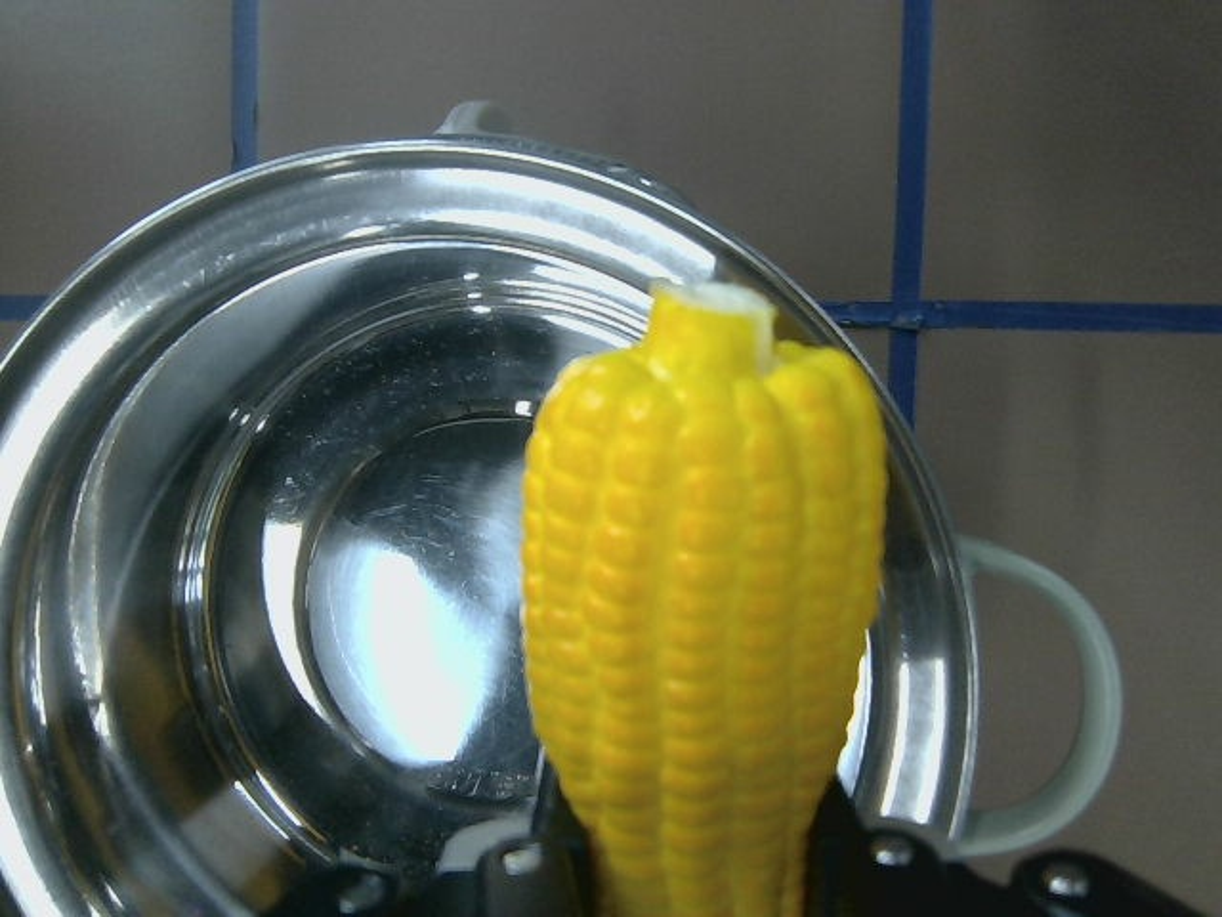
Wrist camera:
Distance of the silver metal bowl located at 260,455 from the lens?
Estimated at 25.3 cm.
